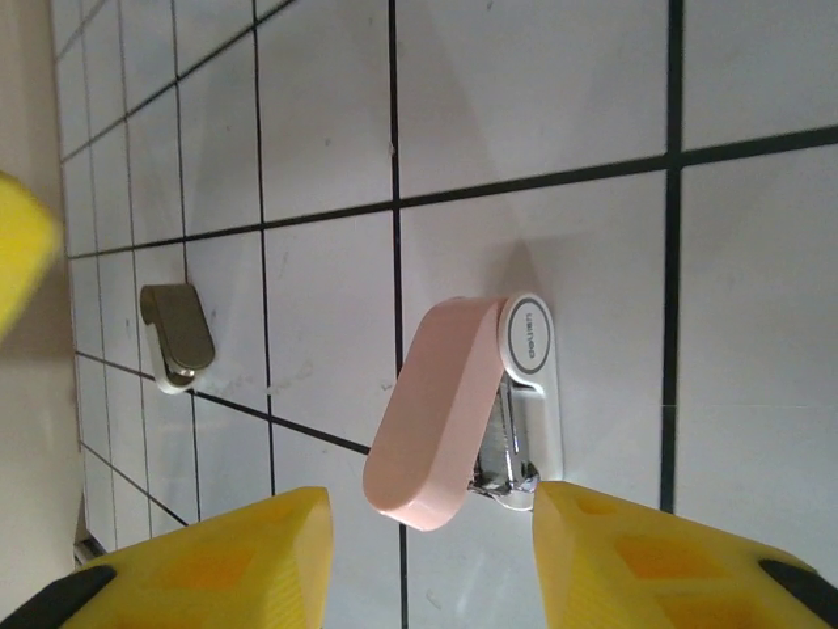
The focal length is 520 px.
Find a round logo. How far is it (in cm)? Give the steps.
Position in the image: (530, 340)
Edges: (529, 299), (529, 374)
Size in the image = 374 - 299 = 75 px
Physical size: about 2.1 cm
Distance = focal length * physical size / size in the image = 520 * 2.1 / 75 = 14.6 cm
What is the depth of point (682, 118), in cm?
12.5
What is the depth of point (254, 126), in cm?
26.3
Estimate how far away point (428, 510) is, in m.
0.120
